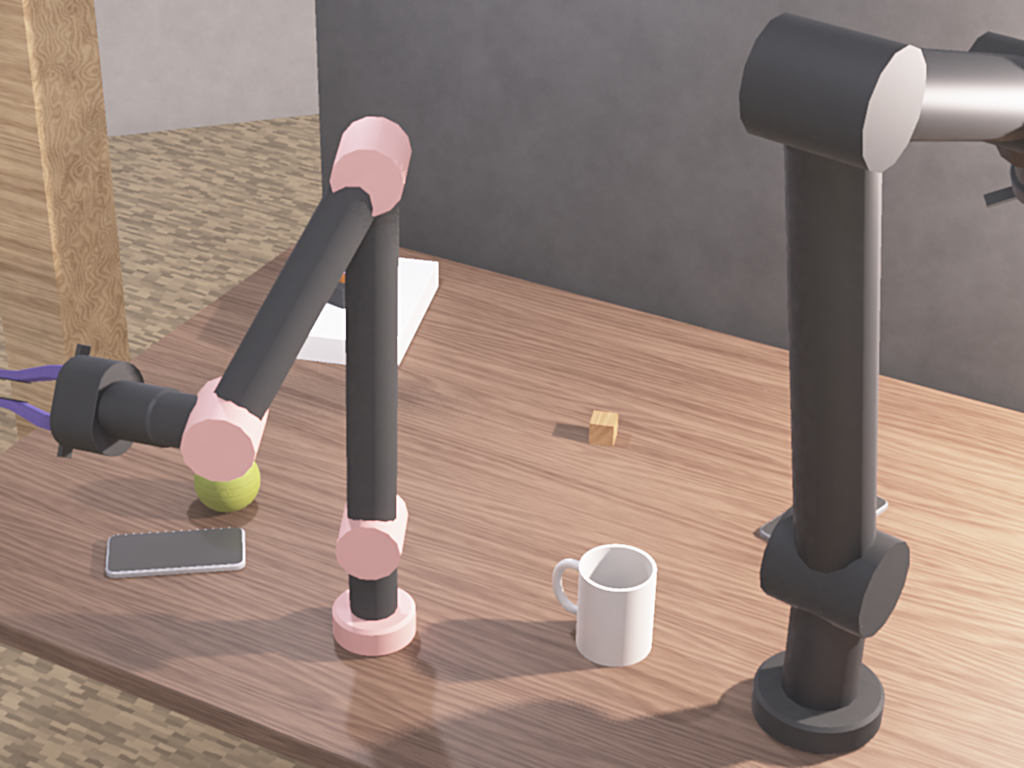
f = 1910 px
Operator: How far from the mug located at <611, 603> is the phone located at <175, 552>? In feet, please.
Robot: 1.7 feet
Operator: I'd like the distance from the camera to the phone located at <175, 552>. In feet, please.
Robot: 7.0 feet
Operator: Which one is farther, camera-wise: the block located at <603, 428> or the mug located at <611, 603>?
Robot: the block
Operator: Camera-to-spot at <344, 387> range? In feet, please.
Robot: 8.1 feet
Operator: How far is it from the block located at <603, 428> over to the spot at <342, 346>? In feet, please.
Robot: 1.2 feet
